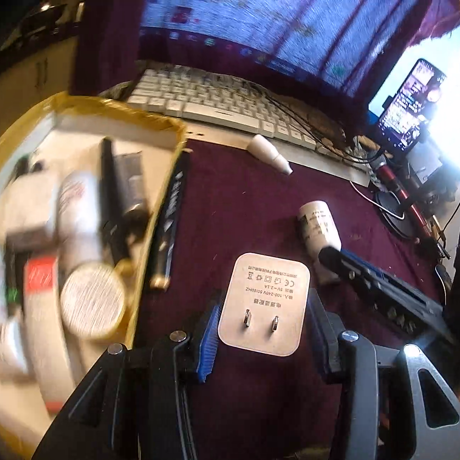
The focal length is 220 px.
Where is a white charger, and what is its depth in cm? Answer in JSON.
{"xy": [265, 297], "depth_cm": 9.9}
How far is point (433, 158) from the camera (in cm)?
26.9
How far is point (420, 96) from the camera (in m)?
0.204
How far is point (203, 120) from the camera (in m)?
0.240
